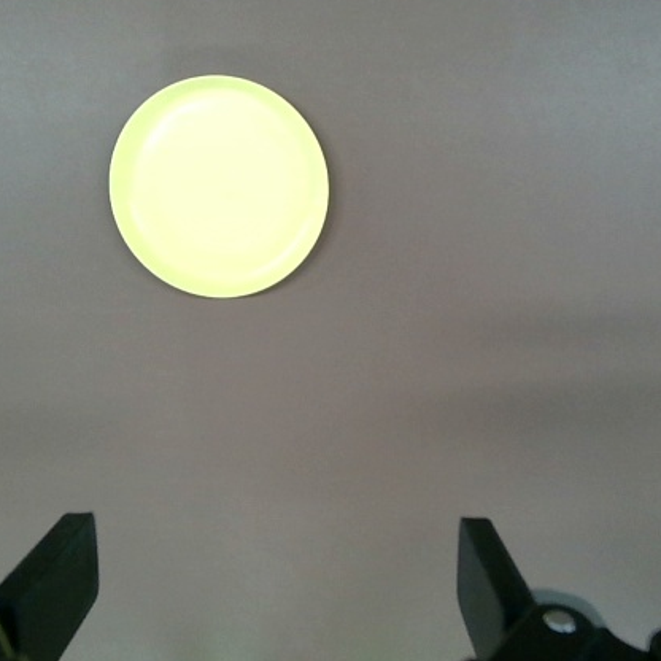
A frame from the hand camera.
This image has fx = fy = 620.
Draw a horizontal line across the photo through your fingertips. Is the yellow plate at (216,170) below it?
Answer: No
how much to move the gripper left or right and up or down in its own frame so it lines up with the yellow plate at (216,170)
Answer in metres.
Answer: Left: 0.079 metres and up: 0.136 metres
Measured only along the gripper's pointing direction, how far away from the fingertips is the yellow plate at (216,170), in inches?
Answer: 15.2 inches
